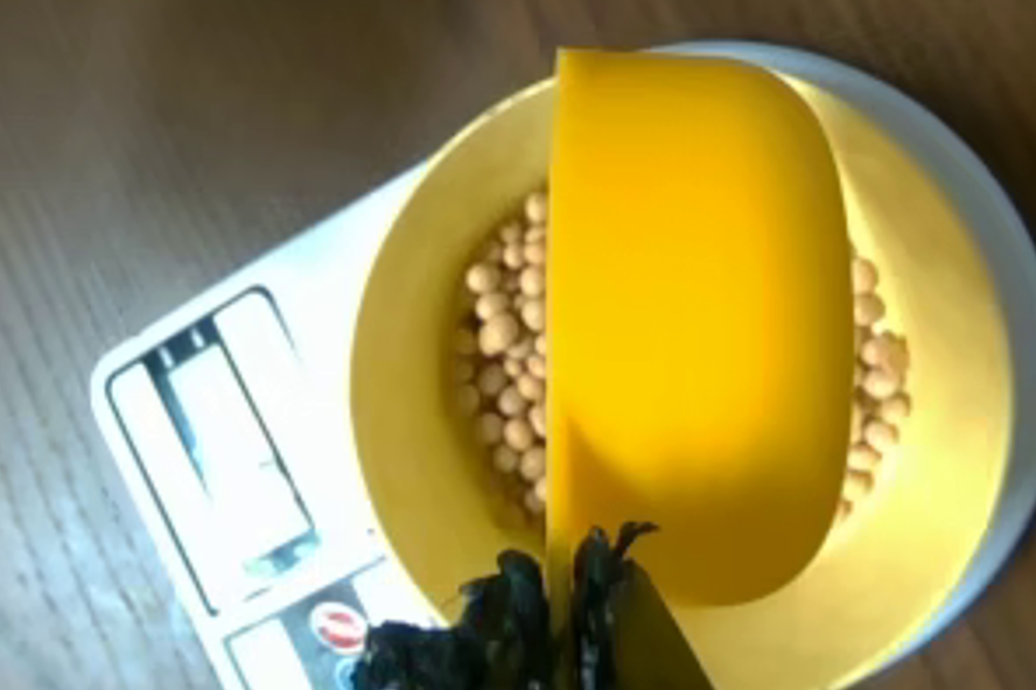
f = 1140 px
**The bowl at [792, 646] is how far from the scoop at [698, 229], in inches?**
About 4.9 in apart.

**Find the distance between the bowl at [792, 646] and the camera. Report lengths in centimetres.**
That's 20.8 cm.

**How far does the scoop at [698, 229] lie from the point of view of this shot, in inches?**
Approximately 4.5 in.

